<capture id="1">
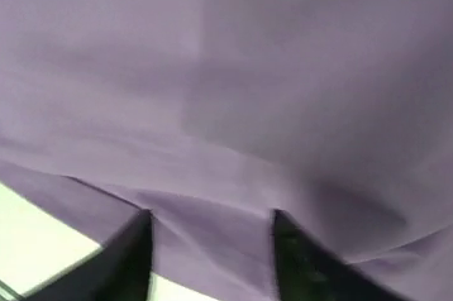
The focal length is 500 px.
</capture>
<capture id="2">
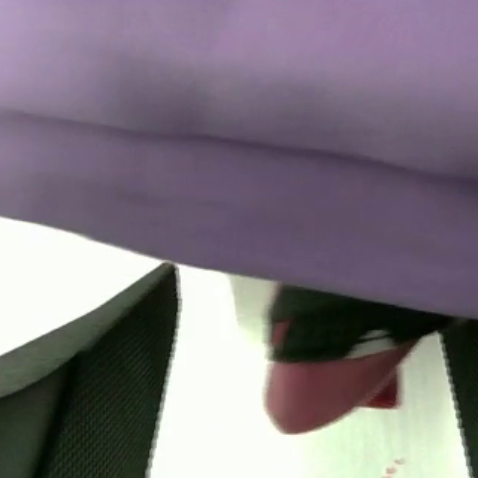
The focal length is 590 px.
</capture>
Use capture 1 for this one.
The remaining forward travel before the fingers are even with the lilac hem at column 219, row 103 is 5 cm.
